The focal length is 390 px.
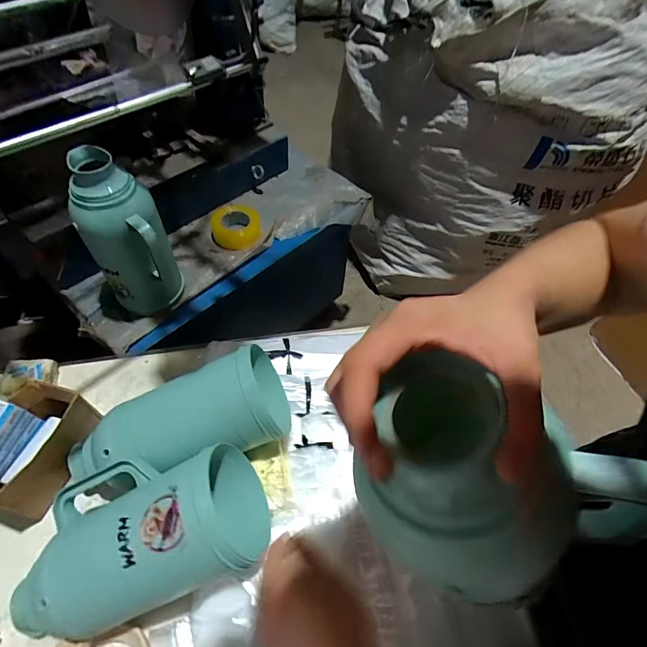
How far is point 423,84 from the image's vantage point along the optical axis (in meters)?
1.084

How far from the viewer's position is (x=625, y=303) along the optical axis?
0.347 m

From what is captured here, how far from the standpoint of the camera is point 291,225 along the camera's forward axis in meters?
1.101

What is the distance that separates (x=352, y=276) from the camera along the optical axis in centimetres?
178.0

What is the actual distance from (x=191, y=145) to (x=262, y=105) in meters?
0.239

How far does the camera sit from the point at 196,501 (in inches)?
19.01

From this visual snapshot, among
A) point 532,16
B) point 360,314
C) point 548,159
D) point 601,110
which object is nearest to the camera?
point 532,16

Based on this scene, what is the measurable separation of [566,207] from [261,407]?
125.7cm

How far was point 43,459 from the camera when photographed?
60.1 centimetres

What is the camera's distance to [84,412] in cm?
66.2

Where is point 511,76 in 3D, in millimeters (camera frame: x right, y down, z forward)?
(493, -647, 1014)

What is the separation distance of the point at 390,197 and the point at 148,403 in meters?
1.149

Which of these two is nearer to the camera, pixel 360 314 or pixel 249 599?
pixel 249 599

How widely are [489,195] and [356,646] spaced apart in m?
1.309

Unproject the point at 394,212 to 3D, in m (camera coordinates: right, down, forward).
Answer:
(0.276, -0.435, 1.508)

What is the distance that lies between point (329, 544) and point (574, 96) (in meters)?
1.229

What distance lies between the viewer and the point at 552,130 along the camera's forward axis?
1.106m

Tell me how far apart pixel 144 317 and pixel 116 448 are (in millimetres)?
400

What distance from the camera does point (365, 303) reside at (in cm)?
176.5

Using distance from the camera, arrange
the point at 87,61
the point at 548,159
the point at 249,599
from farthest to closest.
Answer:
the point at 548,159, the point at 87,61, the point at 249,599

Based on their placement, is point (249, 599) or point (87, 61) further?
point (87, 61)

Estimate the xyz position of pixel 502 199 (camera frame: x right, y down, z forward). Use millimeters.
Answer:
(598, -414, 1292)
